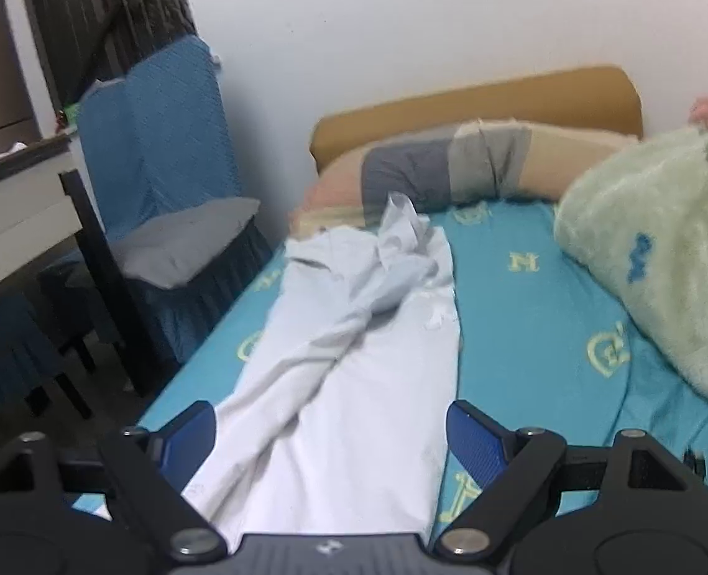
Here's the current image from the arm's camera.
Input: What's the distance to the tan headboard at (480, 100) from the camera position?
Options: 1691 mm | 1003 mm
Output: 1003 mm
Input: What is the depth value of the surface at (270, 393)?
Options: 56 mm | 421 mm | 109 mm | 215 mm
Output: 421 mm
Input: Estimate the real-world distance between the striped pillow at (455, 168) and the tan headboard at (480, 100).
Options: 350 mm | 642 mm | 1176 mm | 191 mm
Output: 350 mm
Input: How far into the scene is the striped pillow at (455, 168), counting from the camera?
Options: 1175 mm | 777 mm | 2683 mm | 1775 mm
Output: 777 mm
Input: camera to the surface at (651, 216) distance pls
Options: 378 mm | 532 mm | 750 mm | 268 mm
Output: 378 mm
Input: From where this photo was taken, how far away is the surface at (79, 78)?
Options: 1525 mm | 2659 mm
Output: 1525 mm
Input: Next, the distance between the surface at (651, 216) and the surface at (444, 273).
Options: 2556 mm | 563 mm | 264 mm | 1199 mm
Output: 264 mm
